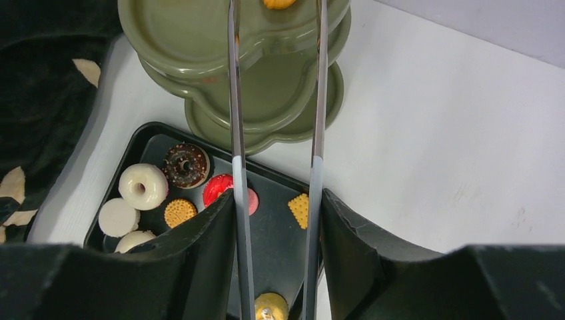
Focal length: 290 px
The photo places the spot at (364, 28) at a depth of 18.3 inches.
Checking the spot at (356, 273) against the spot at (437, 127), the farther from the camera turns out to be the spot at (437, 127).
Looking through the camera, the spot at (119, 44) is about 18.9 inches away.
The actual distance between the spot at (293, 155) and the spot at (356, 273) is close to 14.8 inches.
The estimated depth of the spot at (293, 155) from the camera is 17.7 inches.
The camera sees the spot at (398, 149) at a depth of 17.5 inches.
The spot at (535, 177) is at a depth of 17.0 inches.
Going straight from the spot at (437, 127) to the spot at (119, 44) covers 21.0 inches.
